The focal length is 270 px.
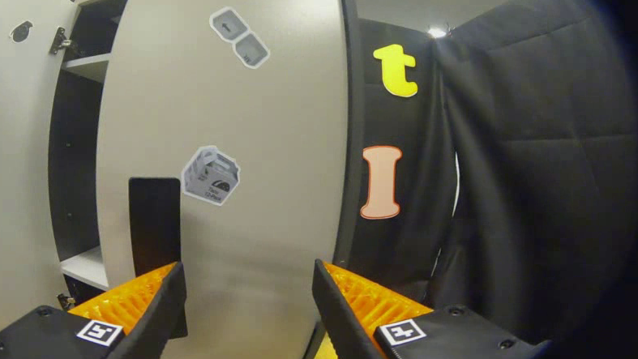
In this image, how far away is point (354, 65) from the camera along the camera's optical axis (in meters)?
0.29

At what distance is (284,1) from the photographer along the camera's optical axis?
247 mm

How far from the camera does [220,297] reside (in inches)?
10.15

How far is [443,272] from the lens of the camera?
95.3 cm

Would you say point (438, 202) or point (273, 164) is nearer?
point (273, 164)

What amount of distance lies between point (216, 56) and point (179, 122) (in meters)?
0.09

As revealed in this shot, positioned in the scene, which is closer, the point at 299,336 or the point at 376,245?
the point at 299,336

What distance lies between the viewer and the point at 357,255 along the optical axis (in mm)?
1007

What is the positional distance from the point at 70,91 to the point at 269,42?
0.40m

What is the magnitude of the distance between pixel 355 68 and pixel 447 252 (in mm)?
992

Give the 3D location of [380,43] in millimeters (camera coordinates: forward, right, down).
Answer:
(1021, 326, -682)

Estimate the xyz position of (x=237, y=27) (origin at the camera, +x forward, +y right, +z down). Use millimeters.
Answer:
(234, -81, -195)

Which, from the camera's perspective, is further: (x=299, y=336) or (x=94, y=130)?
(x=94, y=130)

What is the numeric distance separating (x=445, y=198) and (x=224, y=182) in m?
0.99

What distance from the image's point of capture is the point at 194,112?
9.06 inches

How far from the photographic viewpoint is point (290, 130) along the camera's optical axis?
0.26m

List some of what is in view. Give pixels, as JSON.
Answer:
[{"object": "black handle", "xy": [155, 223]}]

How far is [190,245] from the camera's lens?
23.9 cm
